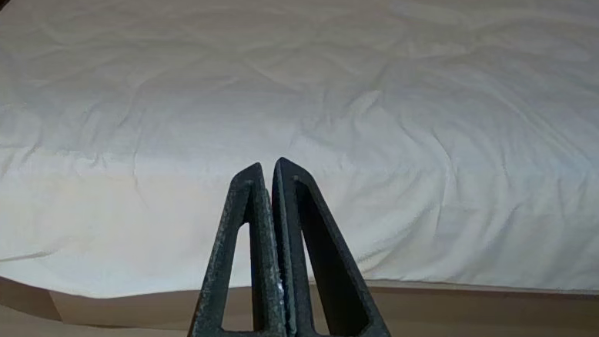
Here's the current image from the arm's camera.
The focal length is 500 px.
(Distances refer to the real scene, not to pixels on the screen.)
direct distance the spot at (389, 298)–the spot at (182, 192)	51.5 centimeters
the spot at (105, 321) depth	105.9 centimeters
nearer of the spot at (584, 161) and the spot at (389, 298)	The spot at (584, 161)
